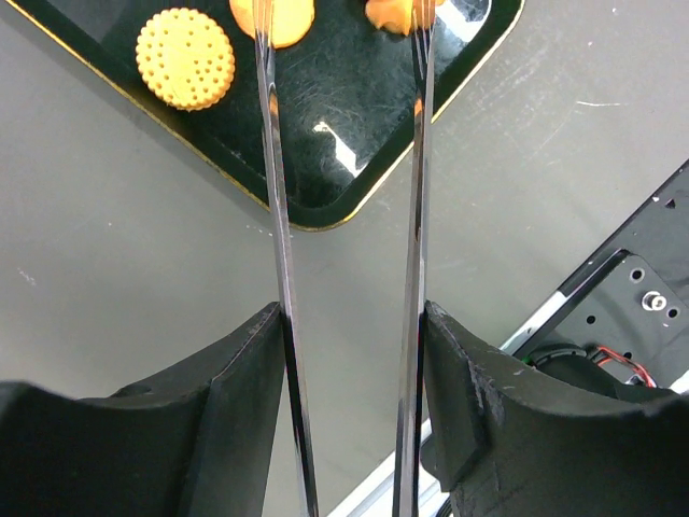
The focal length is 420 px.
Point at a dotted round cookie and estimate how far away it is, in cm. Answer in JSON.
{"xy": [185, 58], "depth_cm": 21.0}
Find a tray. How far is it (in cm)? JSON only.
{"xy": [323, 162], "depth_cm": 24.0}
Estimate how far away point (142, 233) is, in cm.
24.4
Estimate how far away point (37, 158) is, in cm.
22.9
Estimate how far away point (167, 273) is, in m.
0.250
